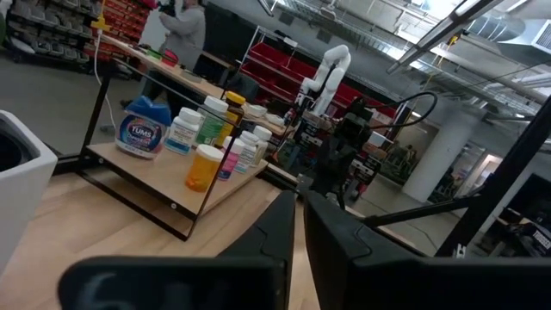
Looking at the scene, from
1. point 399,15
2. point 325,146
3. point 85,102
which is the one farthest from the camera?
point 399,15

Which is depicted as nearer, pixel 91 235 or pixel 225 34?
pixel 91 235

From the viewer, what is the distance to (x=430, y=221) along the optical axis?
4.343 m

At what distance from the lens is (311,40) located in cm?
453.5

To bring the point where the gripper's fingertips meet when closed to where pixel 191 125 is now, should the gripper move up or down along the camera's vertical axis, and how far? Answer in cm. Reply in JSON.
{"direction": "up", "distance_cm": 8.1}

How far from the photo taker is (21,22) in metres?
3.151

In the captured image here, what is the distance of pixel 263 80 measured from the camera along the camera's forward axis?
4.325m

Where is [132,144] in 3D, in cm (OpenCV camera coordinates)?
(-22.6, -2.1, 43.3)

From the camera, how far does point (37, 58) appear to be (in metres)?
3.311

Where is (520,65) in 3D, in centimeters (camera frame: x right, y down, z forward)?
(329.8, -124.7, 374.5)

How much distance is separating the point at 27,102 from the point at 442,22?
13.686ft

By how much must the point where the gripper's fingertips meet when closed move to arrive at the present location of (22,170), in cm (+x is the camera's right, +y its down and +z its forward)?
(-15.3, -1.2, 4.5)

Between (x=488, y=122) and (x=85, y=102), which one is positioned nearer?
(x=85, y=102)

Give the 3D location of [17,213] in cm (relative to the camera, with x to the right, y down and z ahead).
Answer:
(-15.8, 3.4, 16.9)

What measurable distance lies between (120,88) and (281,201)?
13.438 ft

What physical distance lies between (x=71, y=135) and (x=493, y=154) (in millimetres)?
5746

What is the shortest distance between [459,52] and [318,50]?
2003 millimetres

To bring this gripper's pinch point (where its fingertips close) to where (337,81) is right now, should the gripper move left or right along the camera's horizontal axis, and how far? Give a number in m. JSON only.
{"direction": "right", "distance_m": 0.500}

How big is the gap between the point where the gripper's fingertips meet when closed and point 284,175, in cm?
74.0

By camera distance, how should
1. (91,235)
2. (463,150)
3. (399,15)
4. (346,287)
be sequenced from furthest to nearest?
(463,150)
(399,15)
(91,235)
(346,287)

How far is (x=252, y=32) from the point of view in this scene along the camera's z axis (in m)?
4.316

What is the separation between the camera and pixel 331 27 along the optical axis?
445.9 centimetres

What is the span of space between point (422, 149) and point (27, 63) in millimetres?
5746

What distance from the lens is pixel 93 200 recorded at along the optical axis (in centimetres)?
37.6

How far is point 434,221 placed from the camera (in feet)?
14.376

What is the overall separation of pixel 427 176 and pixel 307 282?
197.34 inches

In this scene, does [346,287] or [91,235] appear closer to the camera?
[346,287]
